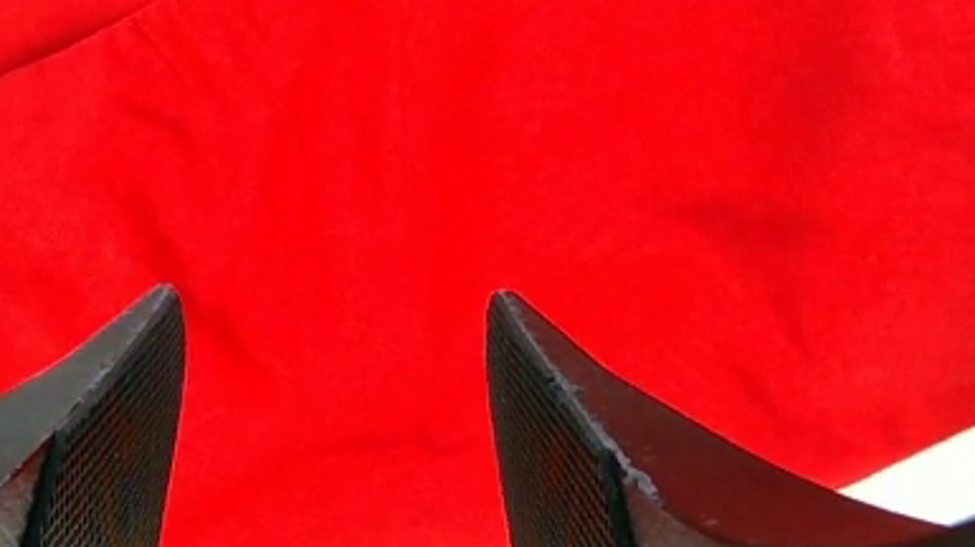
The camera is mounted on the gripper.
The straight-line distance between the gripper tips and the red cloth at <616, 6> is 18.0 cm.
